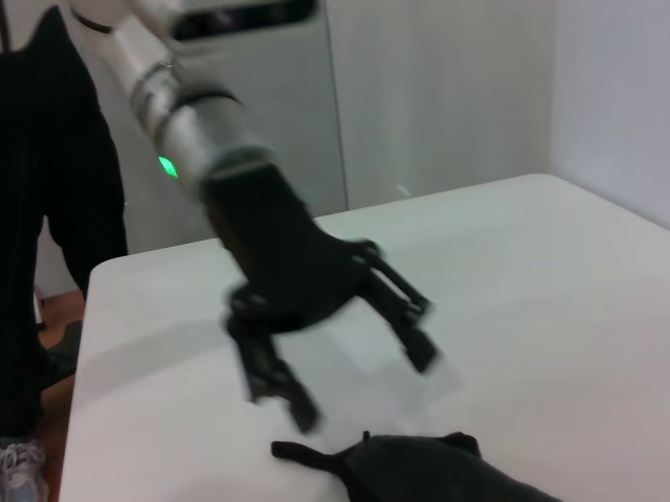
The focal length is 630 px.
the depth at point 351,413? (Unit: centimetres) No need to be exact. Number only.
45
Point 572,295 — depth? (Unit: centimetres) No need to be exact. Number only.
57
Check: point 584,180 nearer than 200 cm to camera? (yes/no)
Yes
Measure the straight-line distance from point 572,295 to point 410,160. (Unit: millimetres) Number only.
1061
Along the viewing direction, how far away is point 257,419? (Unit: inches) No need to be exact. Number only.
18
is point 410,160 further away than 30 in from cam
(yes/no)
Yes
